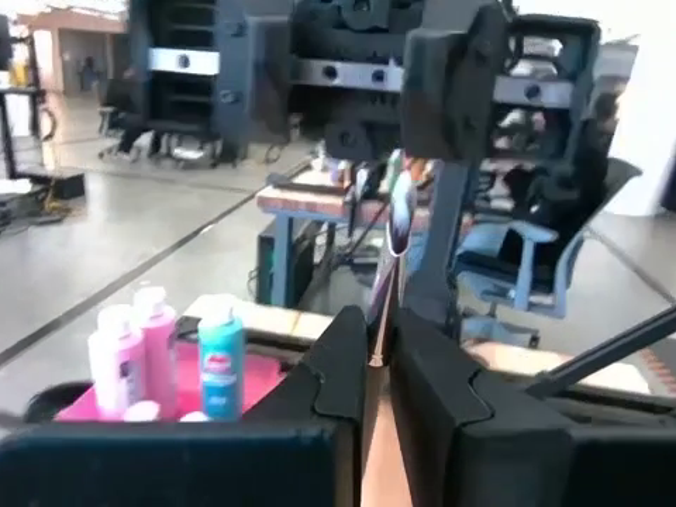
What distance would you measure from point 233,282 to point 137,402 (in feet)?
8.445

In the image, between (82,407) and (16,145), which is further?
(16,145)

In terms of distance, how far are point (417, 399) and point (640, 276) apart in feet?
13.684

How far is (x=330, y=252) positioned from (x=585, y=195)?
149.8 cm

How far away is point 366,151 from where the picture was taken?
206 millimetres

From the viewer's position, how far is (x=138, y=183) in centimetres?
514.7

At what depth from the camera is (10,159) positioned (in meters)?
4.176

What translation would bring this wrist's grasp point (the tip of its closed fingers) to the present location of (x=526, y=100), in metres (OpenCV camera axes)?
(0.066, -0.082, 0.075)

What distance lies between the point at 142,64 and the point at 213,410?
16.61 inches

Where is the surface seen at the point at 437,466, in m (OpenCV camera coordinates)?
(0.015, 0.031, 0.067)

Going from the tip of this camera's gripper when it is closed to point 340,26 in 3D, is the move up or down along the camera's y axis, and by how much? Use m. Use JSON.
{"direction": "up", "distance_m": 0.114}

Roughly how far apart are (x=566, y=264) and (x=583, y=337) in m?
0.956

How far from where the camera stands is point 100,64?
5384 millimetres

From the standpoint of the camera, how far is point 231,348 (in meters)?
0.505

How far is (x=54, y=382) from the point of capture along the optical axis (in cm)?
194.5

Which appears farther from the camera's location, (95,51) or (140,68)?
(95,51)

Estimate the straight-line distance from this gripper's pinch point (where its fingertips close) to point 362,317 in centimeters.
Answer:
1.2

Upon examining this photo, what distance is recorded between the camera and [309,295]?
8.024 feet

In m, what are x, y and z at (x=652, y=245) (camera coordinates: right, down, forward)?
(3.012, -0.074, 4.344)

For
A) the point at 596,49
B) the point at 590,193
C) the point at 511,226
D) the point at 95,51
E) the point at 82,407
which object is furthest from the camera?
the point at 95,51

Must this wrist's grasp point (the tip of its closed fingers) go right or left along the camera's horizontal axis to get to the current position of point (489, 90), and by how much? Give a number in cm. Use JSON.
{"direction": "right", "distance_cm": 4.7}

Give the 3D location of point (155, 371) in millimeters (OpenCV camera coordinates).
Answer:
(-198, 128, 491)

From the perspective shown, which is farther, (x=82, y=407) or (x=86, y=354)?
(x=86, y=354)

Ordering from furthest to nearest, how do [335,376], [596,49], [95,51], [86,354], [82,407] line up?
[95,51], [86,354], [82,407], [596,49], [335,376]

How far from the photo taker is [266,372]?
1.873 ft

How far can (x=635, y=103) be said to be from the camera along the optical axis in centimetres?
461.9

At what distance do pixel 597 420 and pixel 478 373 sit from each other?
65.0cm
